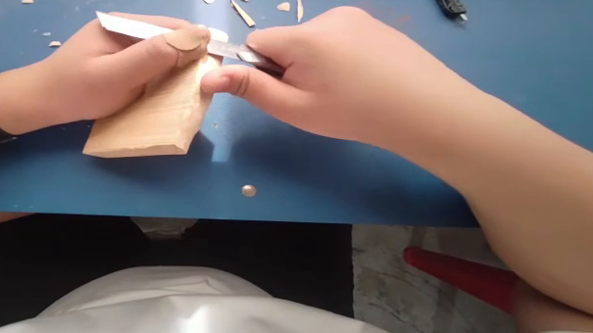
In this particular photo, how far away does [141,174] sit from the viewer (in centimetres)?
20.1

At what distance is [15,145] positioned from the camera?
0.163 meters

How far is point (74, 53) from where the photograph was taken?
126 mm

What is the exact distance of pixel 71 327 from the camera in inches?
8.75

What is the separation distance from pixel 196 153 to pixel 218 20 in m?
0.160

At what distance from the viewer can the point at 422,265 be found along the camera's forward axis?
1.328 metres

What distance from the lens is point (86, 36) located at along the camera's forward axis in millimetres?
128

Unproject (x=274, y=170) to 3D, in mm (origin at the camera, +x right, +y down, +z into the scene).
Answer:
(-17, 4, 238)

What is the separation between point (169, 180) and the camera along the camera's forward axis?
20.9 centimetres

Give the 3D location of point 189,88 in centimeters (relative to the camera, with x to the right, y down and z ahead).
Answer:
(-5.1, -5.0, 14.0)

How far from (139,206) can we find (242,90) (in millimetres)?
131

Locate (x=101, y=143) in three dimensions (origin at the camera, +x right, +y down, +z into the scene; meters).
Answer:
(-0.114, -0.015, 0.162)

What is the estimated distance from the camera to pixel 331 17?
0.146m

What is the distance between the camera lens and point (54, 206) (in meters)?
0.184
